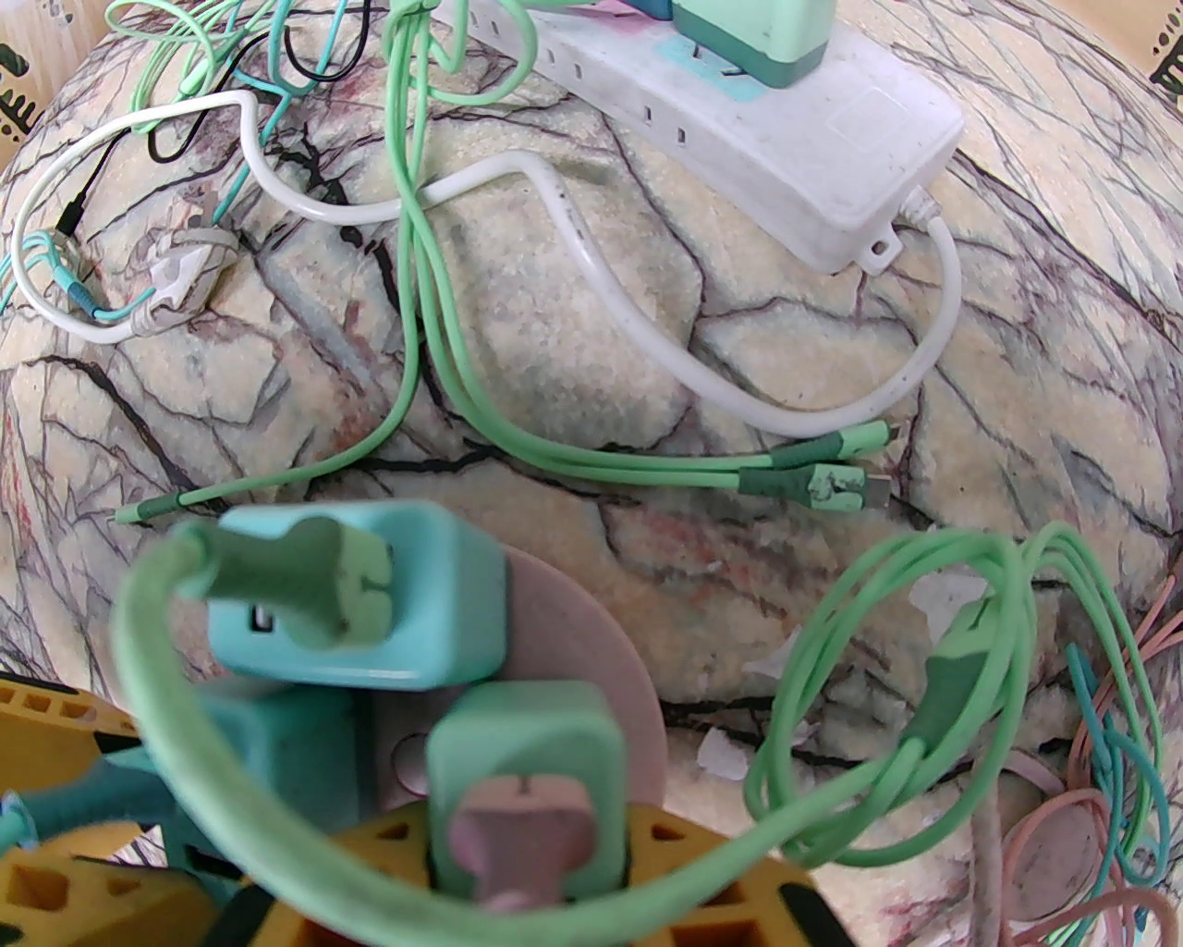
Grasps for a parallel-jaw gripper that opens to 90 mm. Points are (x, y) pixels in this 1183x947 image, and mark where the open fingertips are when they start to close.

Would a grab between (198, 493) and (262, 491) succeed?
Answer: No

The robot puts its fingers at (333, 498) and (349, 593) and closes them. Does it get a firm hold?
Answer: No

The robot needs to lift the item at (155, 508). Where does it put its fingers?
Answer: [[226, 450], [232, 535]]

